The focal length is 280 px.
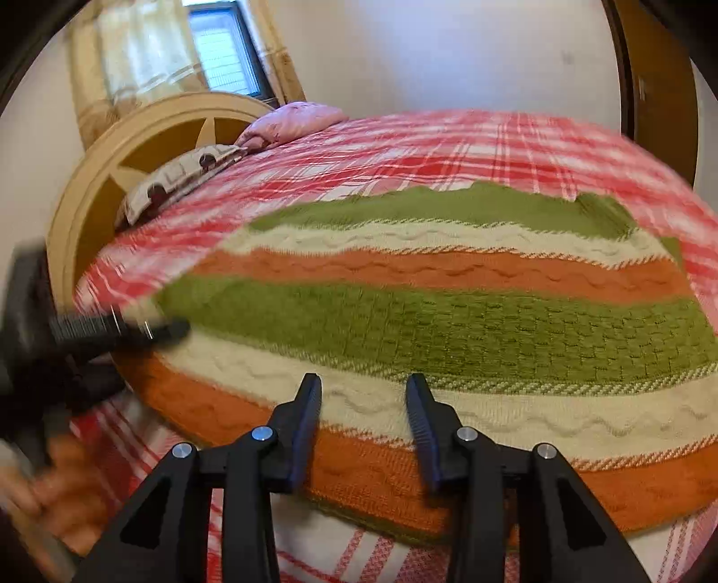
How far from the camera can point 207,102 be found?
1.01 meters

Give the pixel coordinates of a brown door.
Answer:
(659, 76)

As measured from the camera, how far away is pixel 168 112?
2.774 ft

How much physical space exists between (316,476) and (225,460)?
40mm

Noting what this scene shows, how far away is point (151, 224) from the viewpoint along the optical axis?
68.0cm

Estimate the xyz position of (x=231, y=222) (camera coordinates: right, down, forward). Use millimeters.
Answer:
(-210, -141, 396)

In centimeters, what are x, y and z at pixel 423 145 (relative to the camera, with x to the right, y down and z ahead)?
(11.7, -30.8, 44.5)

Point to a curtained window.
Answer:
(220,49)

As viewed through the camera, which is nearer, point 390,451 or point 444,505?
point 444,505

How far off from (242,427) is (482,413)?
10.7cm

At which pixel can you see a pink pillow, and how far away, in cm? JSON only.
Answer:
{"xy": [291, 121], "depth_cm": 107.9}

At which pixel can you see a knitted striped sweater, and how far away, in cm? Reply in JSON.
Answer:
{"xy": [448, 323], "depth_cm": 12.9}

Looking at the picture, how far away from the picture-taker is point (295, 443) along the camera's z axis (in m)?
0.07

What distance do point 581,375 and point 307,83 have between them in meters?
2.38

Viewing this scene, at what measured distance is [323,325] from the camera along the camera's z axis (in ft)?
0.50

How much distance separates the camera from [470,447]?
6.7 centimetres

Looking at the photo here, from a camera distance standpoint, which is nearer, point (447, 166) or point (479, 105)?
point (447, 166)

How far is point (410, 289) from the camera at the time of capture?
148mm

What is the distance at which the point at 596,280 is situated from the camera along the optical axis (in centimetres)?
11.6

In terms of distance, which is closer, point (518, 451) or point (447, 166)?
point (518, 451)

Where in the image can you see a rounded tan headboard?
(148, 139)

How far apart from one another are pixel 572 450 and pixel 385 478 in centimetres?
7.7

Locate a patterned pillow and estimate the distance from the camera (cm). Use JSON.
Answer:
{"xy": [179, 176], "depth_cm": 80.6}
